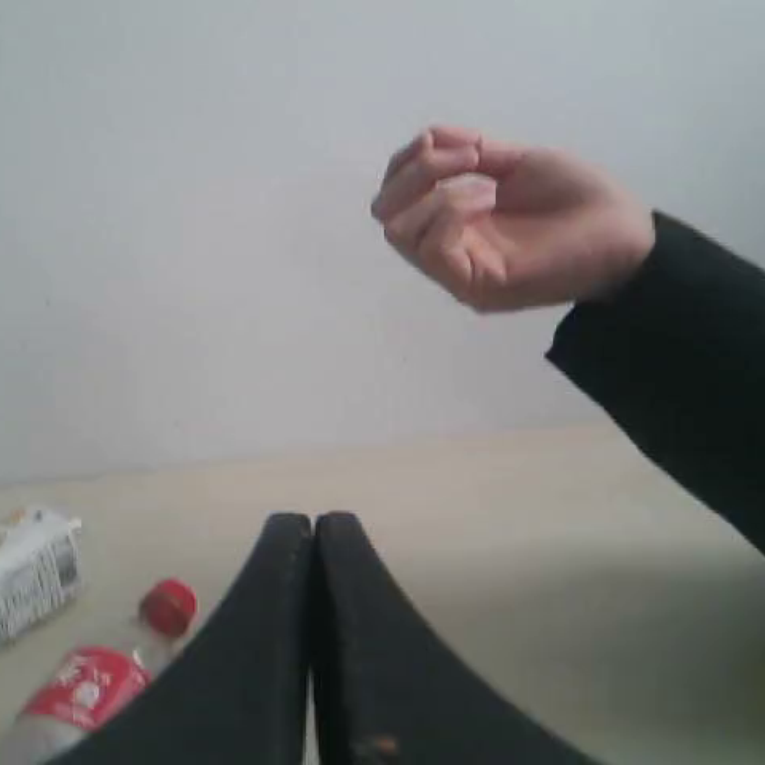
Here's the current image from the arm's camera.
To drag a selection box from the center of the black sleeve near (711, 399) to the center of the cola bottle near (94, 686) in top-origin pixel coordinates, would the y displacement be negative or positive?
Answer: positive
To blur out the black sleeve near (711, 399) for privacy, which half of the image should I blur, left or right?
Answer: right
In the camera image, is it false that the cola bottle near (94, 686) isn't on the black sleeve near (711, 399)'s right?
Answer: no
